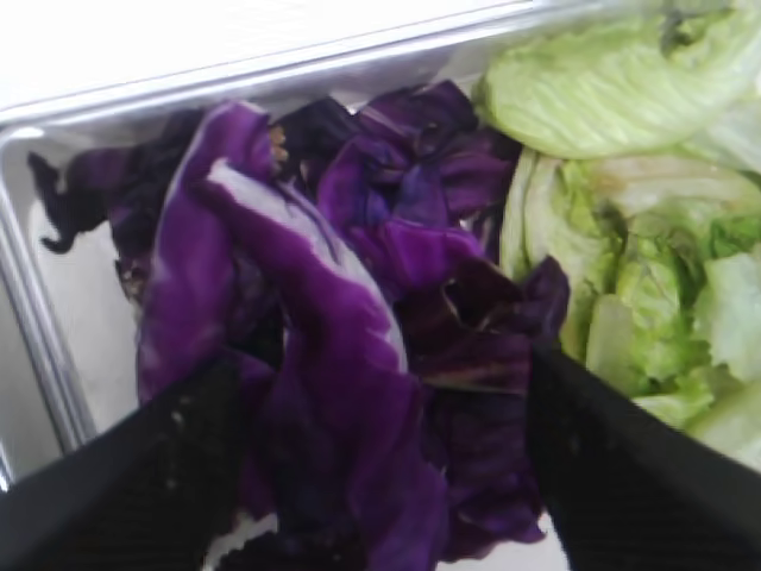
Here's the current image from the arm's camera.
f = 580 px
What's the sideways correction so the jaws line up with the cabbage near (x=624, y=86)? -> Maybe 0.058 meters right.
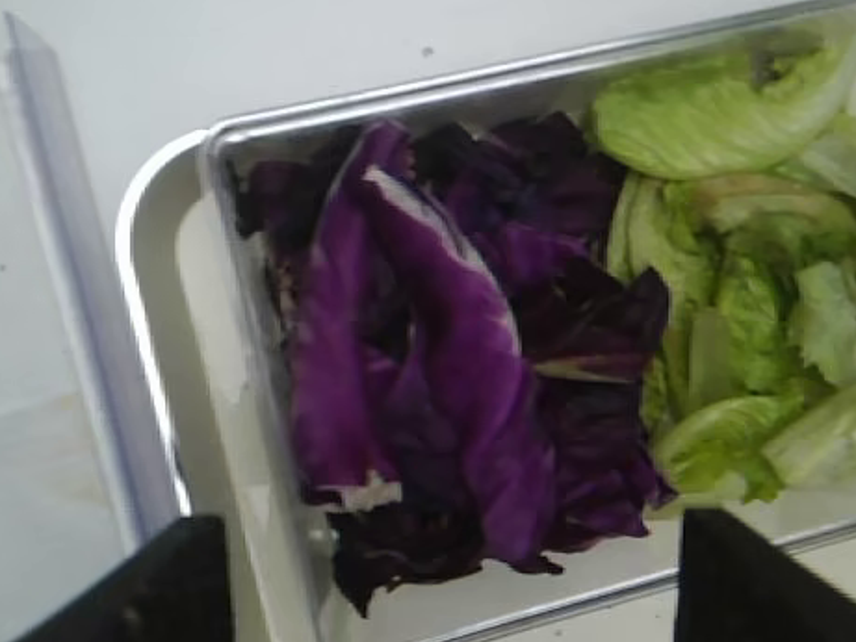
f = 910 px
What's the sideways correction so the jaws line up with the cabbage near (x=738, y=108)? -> Maybe 0.079 meters right.
